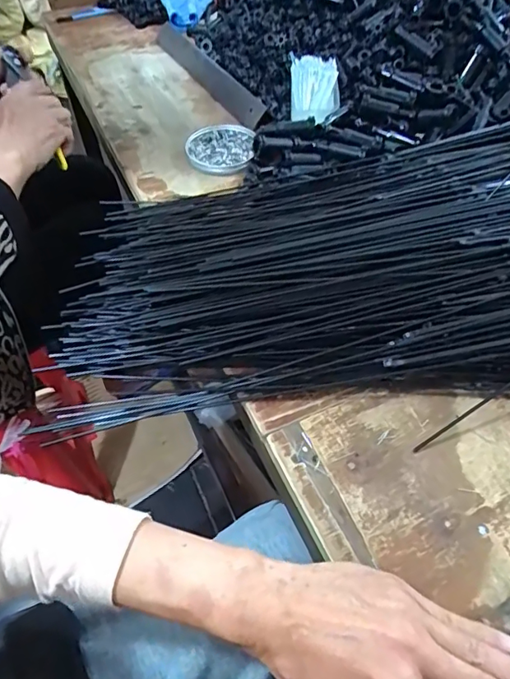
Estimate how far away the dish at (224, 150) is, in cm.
61.8
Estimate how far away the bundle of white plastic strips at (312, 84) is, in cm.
65.4
